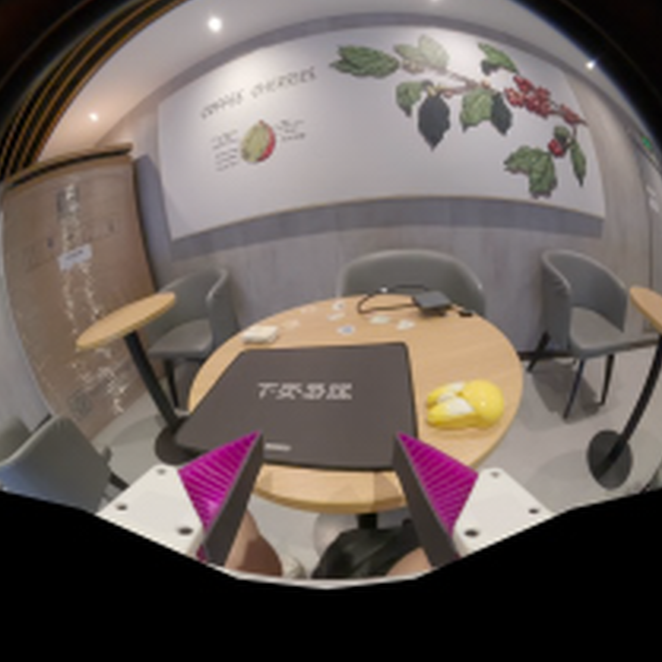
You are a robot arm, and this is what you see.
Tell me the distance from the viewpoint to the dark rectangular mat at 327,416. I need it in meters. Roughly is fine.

It's about 0.32m away.

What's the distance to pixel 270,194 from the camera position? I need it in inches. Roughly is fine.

Close to 56in.

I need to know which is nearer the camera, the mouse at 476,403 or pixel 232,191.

The mouse at 476,403 sits closer.

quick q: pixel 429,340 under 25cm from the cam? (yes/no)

no

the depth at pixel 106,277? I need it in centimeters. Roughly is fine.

Looks like 135cm.

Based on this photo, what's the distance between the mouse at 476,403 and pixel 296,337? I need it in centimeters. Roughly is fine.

Around 36cm, point to point.

